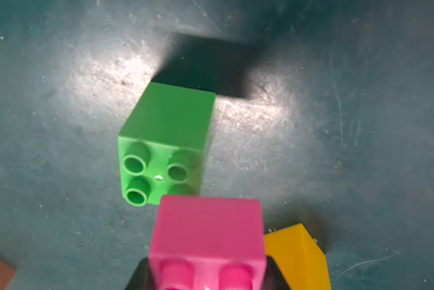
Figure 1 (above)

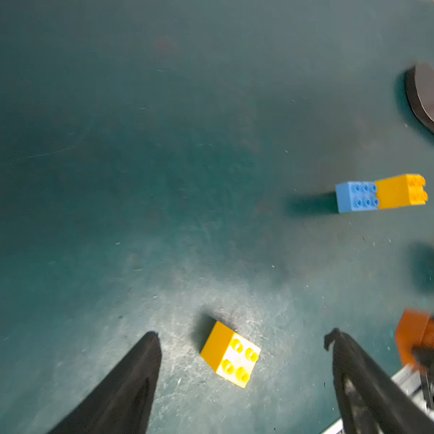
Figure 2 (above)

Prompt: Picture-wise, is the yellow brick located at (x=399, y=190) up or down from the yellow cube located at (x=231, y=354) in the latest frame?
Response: Up.

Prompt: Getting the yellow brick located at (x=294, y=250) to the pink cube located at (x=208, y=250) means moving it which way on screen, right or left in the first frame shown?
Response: Left.

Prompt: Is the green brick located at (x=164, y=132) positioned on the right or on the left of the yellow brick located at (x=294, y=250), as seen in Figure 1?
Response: Left.

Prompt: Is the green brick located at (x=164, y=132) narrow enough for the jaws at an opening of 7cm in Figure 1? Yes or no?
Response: Yes.

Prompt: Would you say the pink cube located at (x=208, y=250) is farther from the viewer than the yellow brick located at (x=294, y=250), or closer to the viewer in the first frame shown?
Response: Closer.

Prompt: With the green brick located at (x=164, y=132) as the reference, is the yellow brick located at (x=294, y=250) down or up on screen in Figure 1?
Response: Down.

